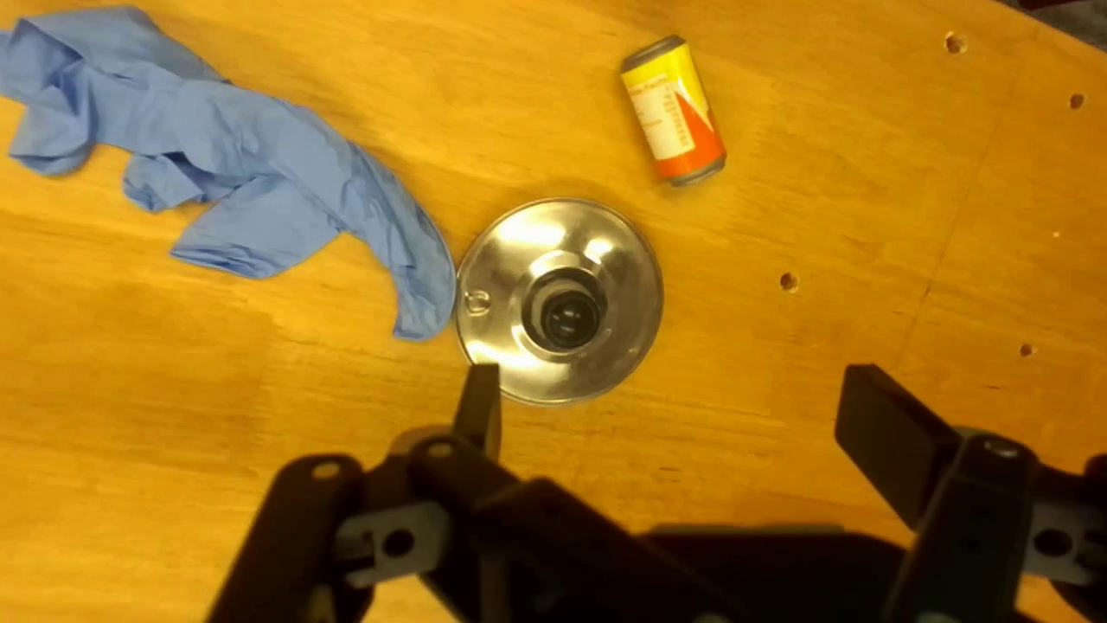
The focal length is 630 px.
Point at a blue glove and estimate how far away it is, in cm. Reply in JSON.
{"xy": [232, 148], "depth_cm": 22.8}
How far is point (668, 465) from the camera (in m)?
0.324
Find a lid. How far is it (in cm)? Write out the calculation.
Position in the image: (559, 273)
Endpoints: (487, 229), (631, 372)
Size in pixels = √((631 − 487)² + (372 − 229)²) = 203 px
True size ≈ 9.3 cm
Distance from the camera = focal length × true size / size in pixels = 630 × 9.3 / 203 = 28.9 cm
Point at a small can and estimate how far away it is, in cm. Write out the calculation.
Position in the image: (662, 83)
Endpoints: (649, 46), (701, 179)
Size in pixels = √((701 − 649)² + (179 − 46)²) = 143 px
True size ≈ 5.6 cm
Distance from the camera = focal length × true size / size in pixels = 630 × 5.6 / 143 = 24.7 cm
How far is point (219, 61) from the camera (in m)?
0.236
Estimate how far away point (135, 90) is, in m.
0.217
